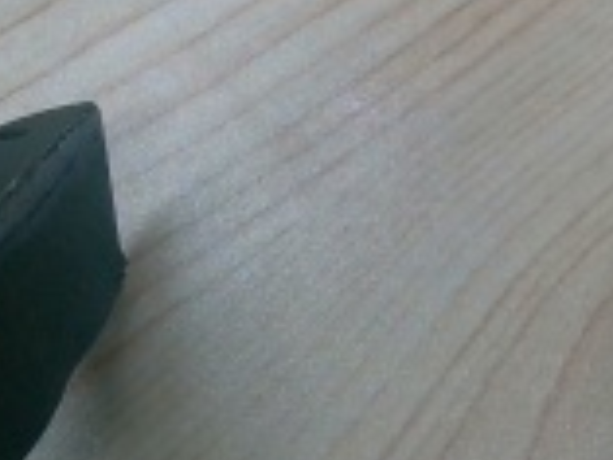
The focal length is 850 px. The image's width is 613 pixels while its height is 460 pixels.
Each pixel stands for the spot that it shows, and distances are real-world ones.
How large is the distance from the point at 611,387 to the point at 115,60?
77 mm

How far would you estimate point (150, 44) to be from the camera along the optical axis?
0.119m

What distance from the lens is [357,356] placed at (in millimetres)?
102

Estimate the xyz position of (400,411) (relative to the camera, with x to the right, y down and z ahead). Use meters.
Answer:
(0.011, 0.021, 0.099)

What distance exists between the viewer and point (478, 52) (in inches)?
4.49

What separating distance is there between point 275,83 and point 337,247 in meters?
0.025

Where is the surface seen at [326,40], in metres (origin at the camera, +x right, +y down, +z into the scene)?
(0.003, -0.026, 0.117)

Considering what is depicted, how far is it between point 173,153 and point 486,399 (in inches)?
1.98

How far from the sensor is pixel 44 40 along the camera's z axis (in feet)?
0.394

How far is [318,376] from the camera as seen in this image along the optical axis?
0.333ft

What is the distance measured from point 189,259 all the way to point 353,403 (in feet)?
0.089

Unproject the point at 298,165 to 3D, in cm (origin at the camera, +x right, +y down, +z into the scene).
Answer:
(-0.1, -0.8, 11.1)

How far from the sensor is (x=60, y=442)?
102 millimetres

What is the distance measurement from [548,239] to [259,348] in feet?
0.125

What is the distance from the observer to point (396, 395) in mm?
100

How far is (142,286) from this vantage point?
0.107 meters

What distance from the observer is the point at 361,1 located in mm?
118

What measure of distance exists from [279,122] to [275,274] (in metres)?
0.021
